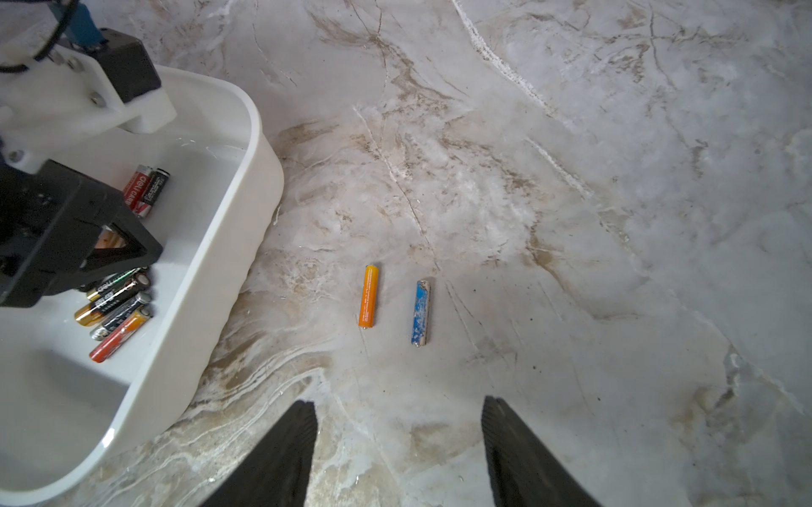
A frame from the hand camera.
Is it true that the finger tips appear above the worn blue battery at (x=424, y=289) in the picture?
No.

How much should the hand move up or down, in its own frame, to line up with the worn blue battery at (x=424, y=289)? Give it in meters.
Down 0.027 meters.

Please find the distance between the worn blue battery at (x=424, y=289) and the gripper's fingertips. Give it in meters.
0.115 meters.

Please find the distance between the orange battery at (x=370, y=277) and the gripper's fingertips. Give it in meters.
0.124 meters.

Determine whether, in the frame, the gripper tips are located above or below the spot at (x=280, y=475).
Above.

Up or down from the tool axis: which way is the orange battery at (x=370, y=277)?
Down.

